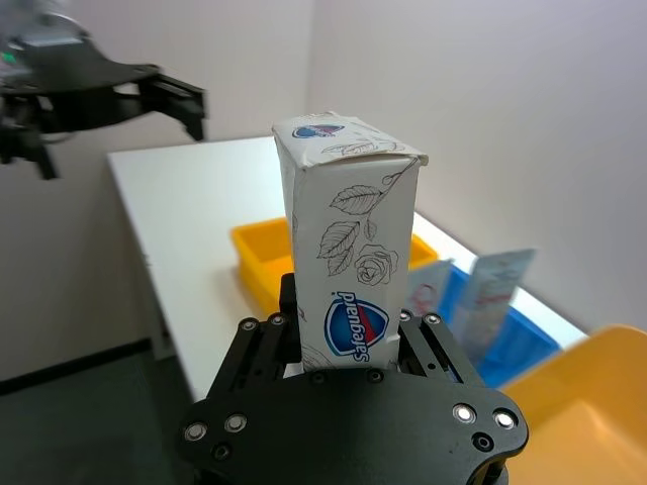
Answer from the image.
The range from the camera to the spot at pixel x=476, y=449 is 9.8 cm.
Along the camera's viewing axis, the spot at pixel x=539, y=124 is 50.1 cm out.
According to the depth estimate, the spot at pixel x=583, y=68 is 43.9 cm from the camera.
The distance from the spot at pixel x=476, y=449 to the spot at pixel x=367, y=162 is 7.7 cm.
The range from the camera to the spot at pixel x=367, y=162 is 9.9 cm.
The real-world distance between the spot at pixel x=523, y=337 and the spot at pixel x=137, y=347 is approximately 123.6 cm.
